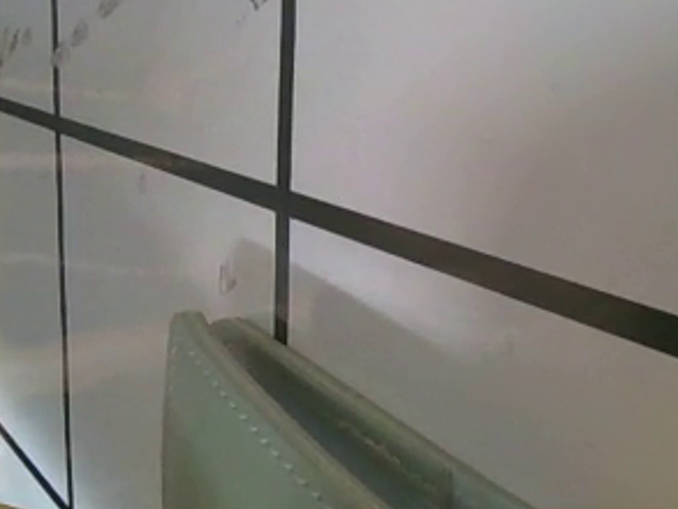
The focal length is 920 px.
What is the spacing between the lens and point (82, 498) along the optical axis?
9.18 inches

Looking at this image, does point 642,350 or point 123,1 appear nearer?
point 642,350

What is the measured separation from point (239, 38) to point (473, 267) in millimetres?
61

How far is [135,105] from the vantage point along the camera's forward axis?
0.588 ft

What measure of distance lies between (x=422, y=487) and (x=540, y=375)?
0.024m

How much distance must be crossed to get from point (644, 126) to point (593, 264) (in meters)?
0.015

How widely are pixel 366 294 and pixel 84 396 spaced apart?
12.2cm

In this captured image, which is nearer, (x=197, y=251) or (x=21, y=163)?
(x=197, y=251)

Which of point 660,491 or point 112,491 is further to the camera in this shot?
point 112,491

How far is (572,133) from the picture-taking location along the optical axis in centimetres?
9.0

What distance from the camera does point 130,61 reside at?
0.179 m

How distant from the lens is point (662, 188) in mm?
81

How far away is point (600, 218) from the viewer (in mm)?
88

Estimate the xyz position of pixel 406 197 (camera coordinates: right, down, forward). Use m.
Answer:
(0.008, -0.007, 0.113)

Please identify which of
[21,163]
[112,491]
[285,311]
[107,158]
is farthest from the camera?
[21,163]

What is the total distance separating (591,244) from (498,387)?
2.2 cm

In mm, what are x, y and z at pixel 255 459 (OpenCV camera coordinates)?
(-10, 26, 117)

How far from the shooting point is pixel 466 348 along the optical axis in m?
0.107

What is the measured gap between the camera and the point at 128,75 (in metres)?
0.180

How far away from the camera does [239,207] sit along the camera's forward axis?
0.149 metres

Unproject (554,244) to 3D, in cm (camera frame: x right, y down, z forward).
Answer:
(2.2, -0.1, 9.4)

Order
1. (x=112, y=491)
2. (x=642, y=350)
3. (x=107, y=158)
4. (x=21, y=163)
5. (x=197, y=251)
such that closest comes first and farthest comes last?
1. (x=642, y=350)
2. (x=197, y=251)
3. (x=107, y=158)
4. (x=112, y=491)
5. (x=21, y=163)

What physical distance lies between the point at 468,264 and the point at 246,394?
3.5cm
